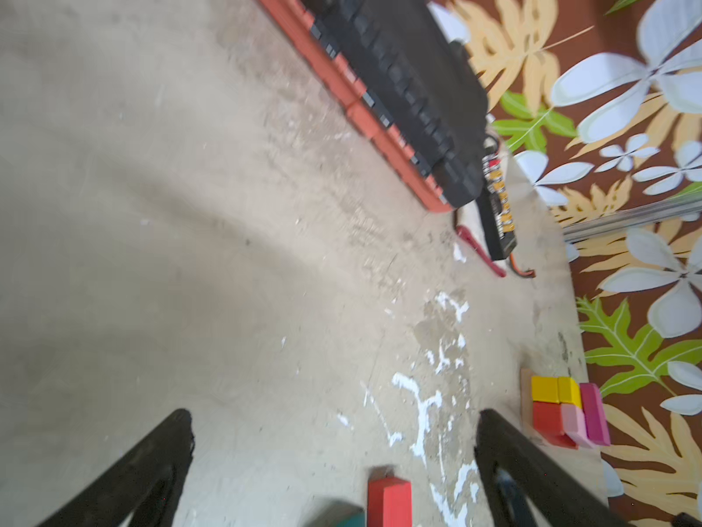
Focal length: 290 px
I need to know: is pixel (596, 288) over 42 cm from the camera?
Yep
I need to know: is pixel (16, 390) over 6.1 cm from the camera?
Yep
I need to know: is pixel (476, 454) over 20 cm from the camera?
Nope
